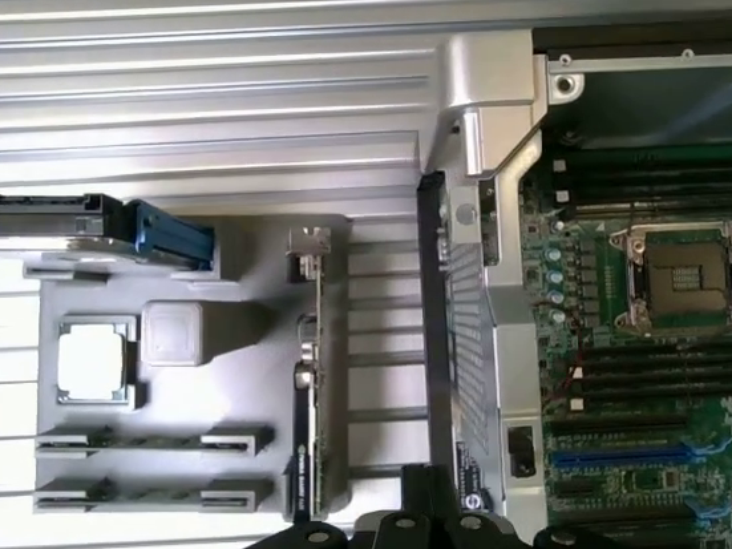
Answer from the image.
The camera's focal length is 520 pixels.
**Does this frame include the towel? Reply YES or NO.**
NO

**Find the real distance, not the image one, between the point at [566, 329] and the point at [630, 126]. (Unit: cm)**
13.5cm

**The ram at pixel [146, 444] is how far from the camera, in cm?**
35.6cm

